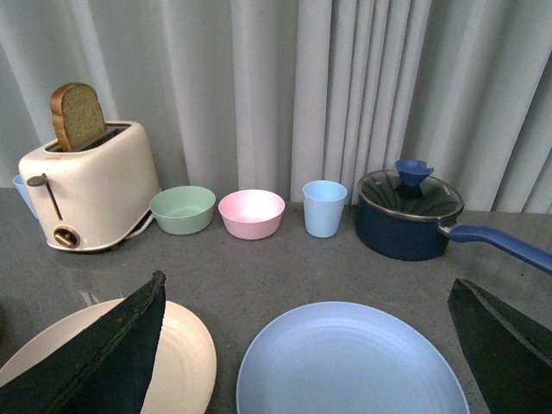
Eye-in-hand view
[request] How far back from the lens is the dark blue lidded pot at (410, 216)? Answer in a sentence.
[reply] It's about 50.8 centimeters away.
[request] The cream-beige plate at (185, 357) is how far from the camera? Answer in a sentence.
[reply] The camera is 38.0 centimeters from the cream-beige plate at (185, 357).
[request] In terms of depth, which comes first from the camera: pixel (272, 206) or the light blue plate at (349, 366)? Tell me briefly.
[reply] Looks like the light blue plate at (349, 366).
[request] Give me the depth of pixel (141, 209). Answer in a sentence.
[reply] I'd estimate 61.9 centimeters.
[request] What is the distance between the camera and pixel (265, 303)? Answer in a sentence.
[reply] Pixel (265, 303) sits about 47.0 centimeters away.
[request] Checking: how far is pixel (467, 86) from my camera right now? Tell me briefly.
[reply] Approximately 57.5 centimeters.
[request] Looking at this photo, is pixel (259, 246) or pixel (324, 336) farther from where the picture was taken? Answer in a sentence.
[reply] I think pixel (259, 246).
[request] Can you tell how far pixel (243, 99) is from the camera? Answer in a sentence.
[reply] It's roughly 60.7 centimeters from the lens.
